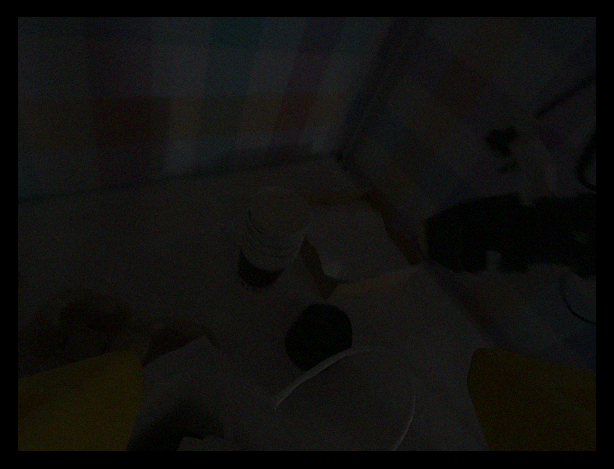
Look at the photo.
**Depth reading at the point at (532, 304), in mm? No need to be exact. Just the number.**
694

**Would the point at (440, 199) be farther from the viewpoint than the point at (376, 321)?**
yes

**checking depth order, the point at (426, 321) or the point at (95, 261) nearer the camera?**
point at (95, 261)

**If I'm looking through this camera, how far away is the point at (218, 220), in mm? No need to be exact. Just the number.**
671

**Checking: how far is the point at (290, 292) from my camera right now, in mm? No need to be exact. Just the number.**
622

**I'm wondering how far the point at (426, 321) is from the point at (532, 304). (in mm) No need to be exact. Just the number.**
217

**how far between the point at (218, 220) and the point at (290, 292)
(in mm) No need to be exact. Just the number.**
195

